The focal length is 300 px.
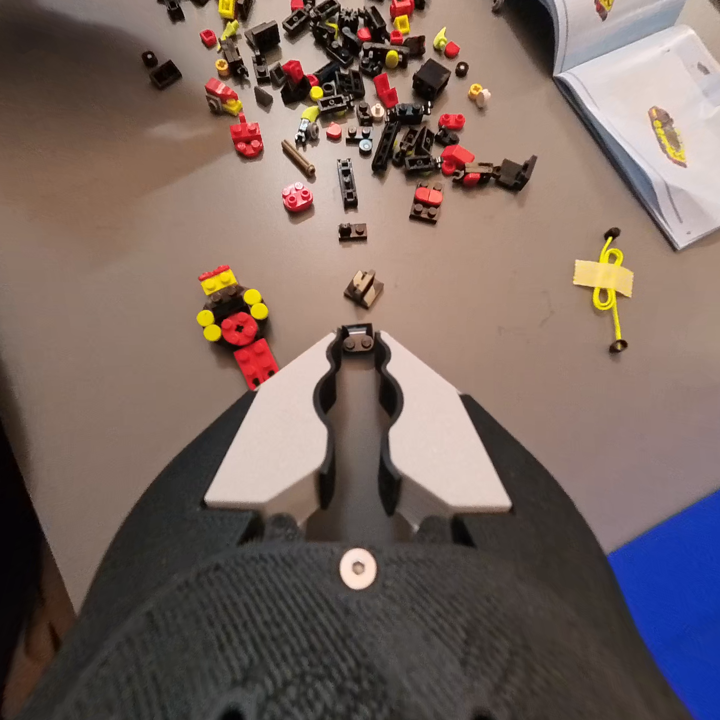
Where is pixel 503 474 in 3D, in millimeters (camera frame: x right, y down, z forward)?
(33, 26, 69)

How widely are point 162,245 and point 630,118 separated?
0.289m

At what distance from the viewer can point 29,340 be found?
0.150 m

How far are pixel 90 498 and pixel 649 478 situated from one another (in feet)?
0.899

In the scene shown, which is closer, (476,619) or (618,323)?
(476,619)

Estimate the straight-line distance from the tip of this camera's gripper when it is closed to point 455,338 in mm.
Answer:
53

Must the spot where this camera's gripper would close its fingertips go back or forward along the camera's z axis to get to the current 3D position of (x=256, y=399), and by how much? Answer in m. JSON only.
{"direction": "back", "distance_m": 0.062}

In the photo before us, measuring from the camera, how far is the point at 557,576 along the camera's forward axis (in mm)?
52

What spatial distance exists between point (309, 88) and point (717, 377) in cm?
28.5

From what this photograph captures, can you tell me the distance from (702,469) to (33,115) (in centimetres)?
41.2

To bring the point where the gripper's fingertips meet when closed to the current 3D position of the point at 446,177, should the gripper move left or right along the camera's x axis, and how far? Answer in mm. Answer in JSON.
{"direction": "right", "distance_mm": 51}

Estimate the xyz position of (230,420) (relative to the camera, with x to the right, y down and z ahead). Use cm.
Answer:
(-3.6, 1.7, 8.3)

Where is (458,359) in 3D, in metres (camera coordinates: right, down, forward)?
(0.053, 0.000, 0.161)

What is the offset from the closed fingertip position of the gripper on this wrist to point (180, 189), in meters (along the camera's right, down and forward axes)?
(-0.100, -0.080, 0.016)

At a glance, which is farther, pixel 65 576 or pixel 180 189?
pixel 180 189

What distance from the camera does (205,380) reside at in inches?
5.98

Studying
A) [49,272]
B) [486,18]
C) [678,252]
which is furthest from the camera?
[486,18]

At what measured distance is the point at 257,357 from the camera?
0.145 m

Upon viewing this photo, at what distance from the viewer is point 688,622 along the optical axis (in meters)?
0.099

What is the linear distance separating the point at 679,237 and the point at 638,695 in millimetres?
234

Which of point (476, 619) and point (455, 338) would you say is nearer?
point (476, 619)

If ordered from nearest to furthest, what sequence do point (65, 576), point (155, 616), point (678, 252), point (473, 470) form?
point (155, 616)
point (473, 470)
point (65, 576)
point (678, 252)

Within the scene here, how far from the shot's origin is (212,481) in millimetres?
68

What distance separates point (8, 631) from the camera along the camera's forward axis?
15.3cm

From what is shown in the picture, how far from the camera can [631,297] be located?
173mm

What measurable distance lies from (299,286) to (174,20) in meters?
0.189

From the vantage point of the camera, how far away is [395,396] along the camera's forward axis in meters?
0.099
